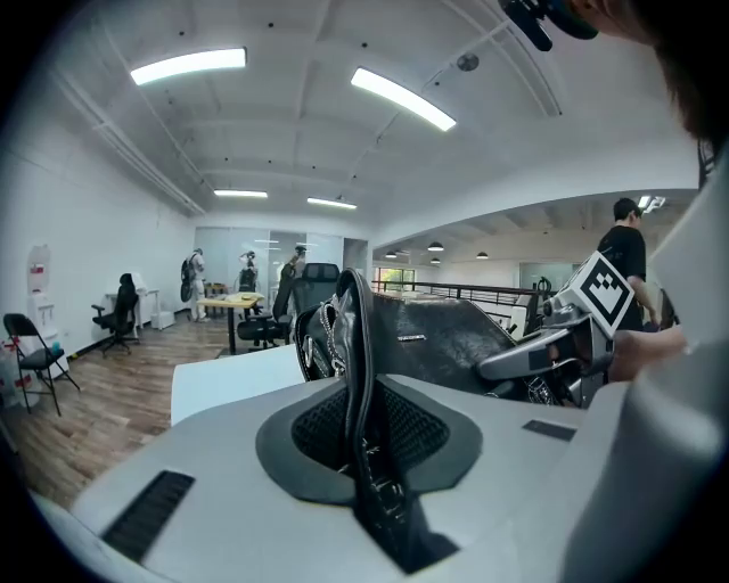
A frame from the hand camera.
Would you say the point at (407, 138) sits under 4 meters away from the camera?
yep
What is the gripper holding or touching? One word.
Bag
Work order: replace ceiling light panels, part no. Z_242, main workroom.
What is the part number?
Z_242
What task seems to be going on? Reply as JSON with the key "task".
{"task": "handling a black leather-like bag"}
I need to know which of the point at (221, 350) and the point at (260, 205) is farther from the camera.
the point at (260, 205)
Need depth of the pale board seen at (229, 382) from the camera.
0.26 meters
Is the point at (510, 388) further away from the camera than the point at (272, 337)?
nope
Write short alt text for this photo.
A fisheye view of a gripper at a black bag in a bright, open room with several people in the background.
